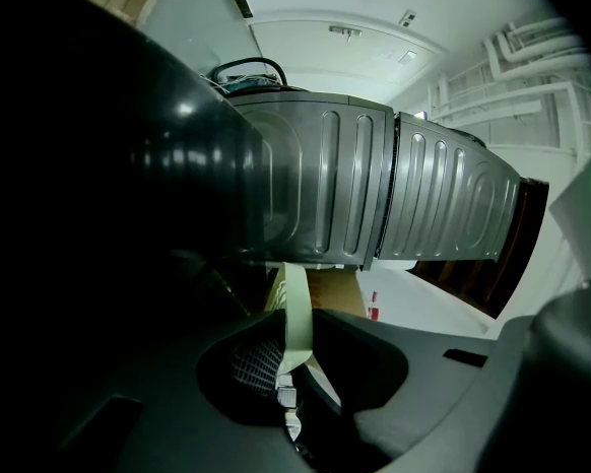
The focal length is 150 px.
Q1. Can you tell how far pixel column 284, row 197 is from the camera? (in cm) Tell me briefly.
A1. 44.3 centimeters or so.

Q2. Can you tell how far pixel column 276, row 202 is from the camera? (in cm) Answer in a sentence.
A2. Pixel column 276, row 202 sits about 45.1 centimeters away.

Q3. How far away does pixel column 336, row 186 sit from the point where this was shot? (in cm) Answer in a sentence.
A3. Pixel column 336, row 186 sits about 42.1 centimeters away.

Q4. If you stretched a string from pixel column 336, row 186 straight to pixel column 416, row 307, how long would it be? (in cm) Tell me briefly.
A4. Best guess: 167.7 centimeters.

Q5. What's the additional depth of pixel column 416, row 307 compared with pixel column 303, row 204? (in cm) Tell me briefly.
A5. About 82.0 centimeters.

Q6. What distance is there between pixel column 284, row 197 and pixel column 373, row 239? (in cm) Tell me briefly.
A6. About 31.3 centimeters apart.

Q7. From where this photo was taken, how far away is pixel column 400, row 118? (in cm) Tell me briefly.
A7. Estimated at 33.1 centimeters.

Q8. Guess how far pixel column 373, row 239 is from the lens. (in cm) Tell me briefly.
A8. Around 47.2 centimeters.

